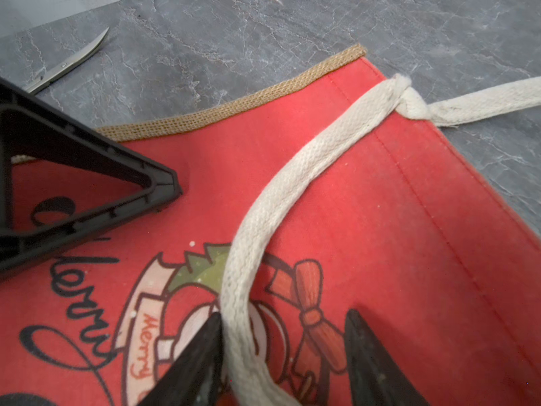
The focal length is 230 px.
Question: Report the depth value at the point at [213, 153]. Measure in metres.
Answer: It's 0.144 m away.

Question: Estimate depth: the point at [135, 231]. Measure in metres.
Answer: Its depth is about 0.124 m.

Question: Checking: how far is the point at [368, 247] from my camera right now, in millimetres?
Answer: It's about 107 mm away.

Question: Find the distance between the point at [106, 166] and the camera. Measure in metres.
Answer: Somewhere near 0.112 m.

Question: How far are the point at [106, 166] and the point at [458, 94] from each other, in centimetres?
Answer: Close to 21.6 cm.

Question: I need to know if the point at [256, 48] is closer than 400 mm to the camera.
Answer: Yes.

